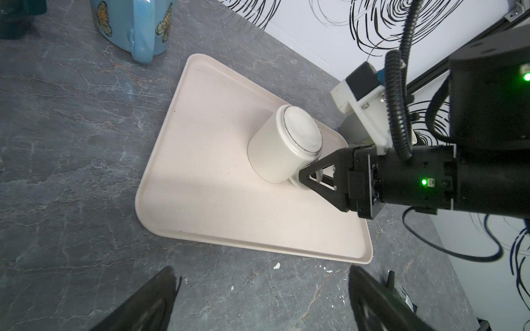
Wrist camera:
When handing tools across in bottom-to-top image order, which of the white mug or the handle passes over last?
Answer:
the handle
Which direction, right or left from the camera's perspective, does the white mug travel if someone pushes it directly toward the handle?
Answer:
left
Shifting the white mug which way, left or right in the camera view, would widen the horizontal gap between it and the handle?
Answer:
right
